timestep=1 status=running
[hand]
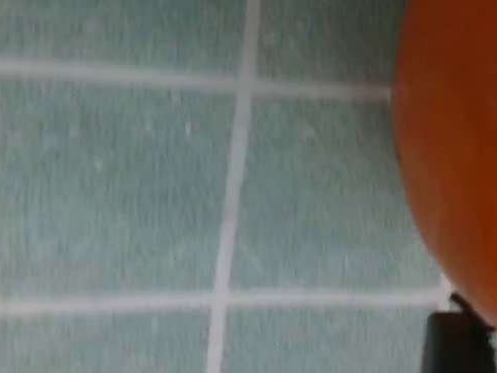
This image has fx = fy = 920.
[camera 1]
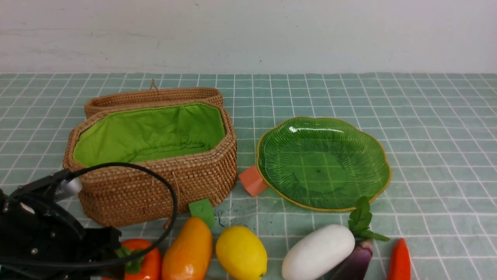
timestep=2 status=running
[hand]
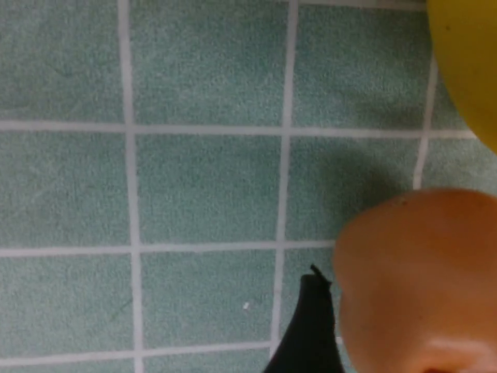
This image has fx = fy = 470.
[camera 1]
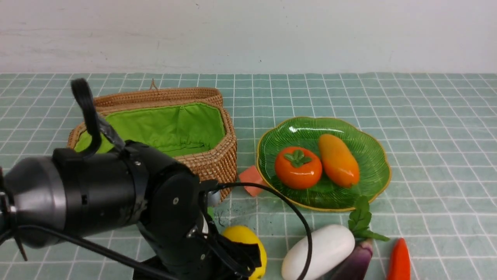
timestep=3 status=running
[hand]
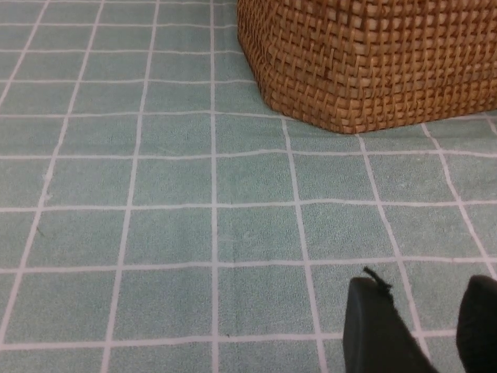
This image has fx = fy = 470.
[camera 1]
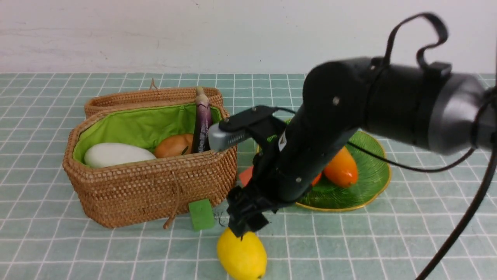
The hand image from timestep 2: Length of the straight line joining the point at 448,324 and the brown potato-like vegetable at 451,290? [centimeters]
Looks like 0.8 cm.
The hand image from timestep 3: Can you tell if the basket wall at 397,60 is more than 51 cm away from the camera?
No.
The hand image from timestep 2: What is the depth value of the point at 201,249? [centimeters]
15.7 cm, roughly.
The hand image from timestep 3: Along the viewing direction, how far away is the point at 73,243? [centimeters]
Somewhere near 24.2 cm.
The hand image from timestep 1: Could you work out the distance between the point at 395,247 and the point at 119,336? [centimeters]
My estimate is 5.5 cm.
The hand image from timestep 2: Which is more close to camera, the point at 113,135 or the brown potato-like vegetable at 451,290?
Pretty sure it's the brown potato-like vegetable at 451,290.
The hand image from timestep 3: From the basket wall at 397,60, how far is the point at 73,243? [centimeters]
The distance is about 21.1 cm.
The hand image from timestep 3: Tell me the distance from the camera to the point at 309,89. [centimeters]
It's roughly 30.2 cm from the lens.
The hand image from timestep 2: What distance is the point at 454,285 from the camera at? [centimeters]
Roughly 11.3 cm from the viewpoint.
